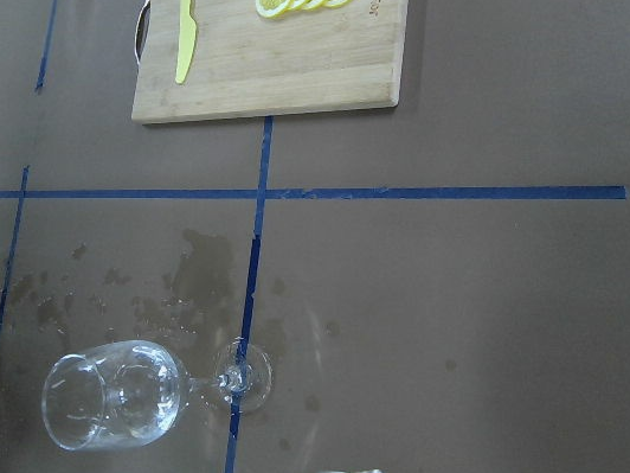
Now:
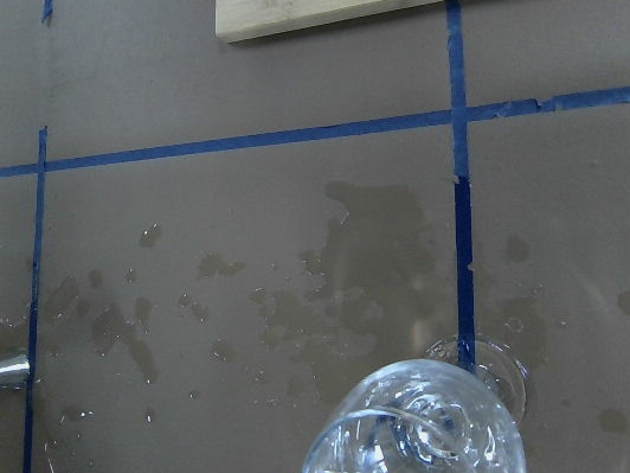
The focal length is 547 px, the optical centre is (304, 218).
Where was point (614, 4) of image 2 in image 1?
[351, 133]
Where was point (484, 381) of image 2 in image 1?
[243, 369]
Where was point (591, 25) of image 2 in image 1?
[338, 145]
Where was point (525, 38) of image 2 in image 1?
[302, 148]
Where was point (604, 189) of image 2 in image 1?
[329, 253]
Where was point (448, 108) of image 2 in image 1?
[256, 188]
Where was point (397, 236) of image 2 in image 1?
[217, 270]
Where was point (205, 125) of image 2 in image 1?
[121, 179]
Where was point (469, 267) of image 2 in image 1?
[252, 295]
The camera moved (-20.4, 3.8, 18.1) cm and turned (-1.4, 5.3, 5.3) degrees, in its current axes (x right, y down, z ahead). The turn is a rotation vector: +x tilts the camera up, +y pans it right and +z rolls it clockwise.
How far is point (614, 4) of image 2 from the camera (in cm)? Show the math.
Same point in image 1: (351, 133)
Lens distortion: small
With the camera's turn undone = (351, 133) rotated by (1.4, -5.3, -5.3) degrees = (292, 118)
Shift in x = 292 - 614 = -322 px
Pixels from centre = 292 - 304 = -12 px
Depth = (focal length · move right - pixels from centre · move ahead) / shift = (547 · (-20.4) - (-12) · 18.1) / (-322) = (-11158.8 - (-217.2)) / (-322) = -10941.6 / (-322) = 34.0 cm
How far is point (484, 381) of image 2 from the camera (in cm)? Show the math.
Same point in image 1: (243, 369)
Lens distortion: small
With the camera's turn undone = (243, 369) rotated by (1.4, -5.3, -5.3) degrees = (206, 364)
Shift in x = 206 - 484 = -278 px
Pixels from centre = 206 - 304 = -98 px
Depth = (focal length · move right - pixels from centre · move ahead) / shift = (547 · (-20.4) - (-98) · 18.1) / (-278) = (-11158.8 - (-1773.8)) / (-278) = -9385 / (-278) = 33.8 cm
